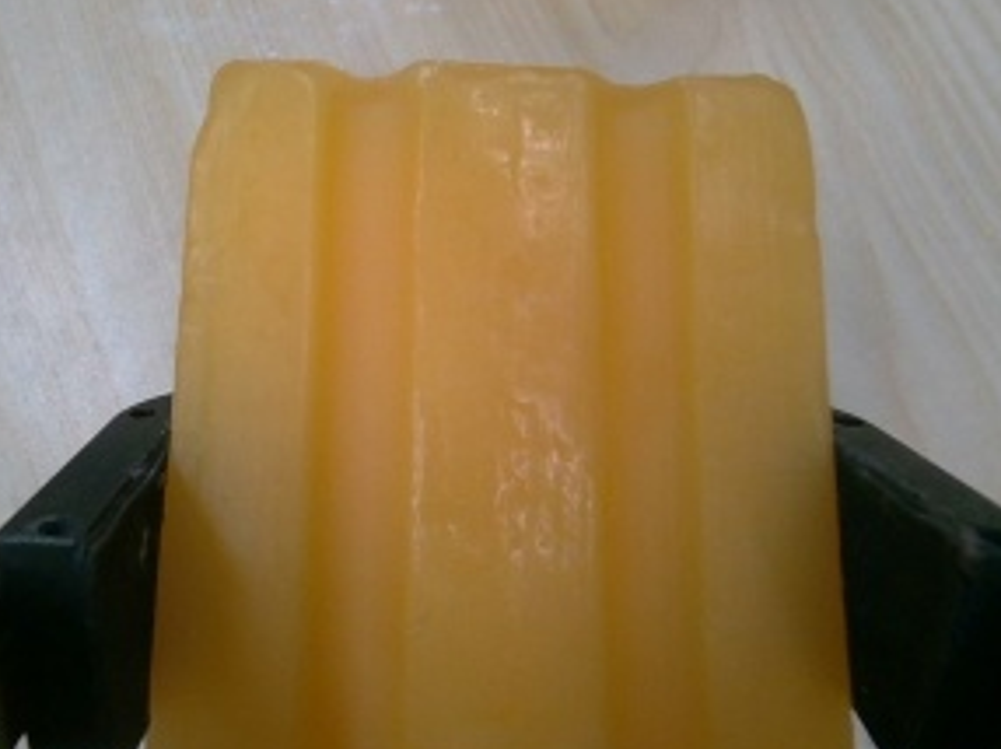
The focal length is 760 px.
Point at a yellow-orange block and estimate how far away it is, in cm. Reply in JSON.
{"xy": [502, 600], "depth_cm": 7.3}
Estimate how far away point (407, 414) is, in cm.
7.6
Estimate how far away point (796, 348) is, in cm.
7.8
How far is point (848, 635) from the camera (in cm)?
7.6
